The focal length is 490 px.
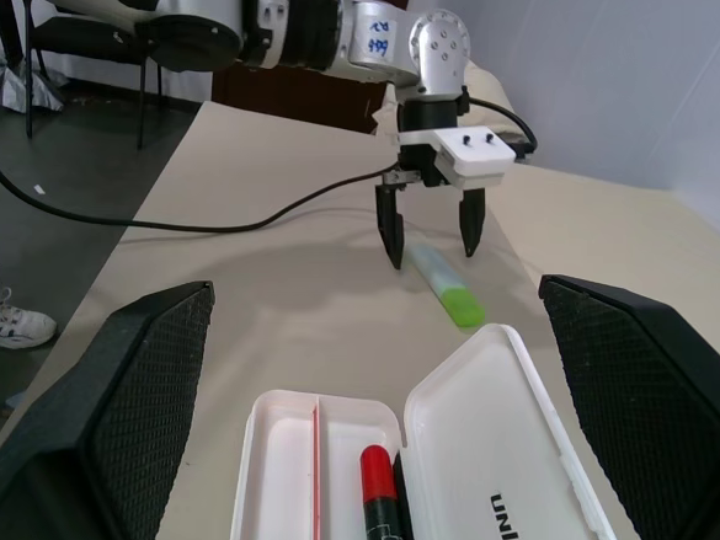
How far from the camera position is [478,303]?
42.0cm

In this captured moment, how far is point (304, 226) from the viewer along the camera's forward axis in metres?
0.469

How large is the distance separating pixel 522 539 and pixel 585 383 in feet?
0.472

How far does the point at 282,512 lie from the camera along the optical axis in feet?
0.812

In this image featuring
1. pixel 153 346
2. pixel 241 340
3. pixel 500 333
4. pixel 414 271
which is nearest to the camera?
pixel 153 346

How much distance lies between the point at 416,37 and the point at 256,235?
0.700 feet

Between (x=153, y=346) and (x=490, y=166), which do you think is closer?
(x=153, y=346)

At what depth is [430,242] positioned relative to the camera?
1.637 ft

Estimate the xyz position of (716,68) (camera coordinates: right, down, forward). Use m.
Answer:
(0.538, -0.305, 0.739)

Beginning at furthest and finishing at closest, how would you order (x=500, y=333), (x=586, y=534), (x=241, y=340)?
(x=241, y=340), (x=500, y=333), (x=586, y=534)

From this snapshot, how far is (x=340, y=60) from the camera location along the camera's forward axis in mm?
342

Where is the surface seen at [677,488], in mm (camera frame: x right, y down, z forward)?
(42, 29, 65)

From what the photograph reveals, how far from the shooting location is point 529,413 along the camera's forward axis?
0.217 m

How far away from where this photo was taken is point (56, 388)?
61mm

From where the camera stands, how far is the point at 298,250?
0.436 m

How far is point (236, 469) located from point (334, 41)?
0.924 ft

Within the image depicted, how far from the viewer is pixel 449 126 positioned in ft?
1.261

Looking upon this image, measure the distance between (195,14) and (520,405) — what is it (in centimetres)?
26.8

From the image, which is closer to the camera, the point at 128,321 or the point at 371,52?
the point at 128,321

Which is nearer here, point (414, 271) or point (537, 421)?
point (537, 421)

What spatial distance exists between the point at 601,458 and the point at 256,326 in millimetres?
292

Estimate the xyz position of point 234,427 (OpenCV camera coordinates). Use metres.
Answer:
(-0.074, 0.092, 0.281)

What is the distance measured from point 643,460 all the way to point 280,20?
315mm
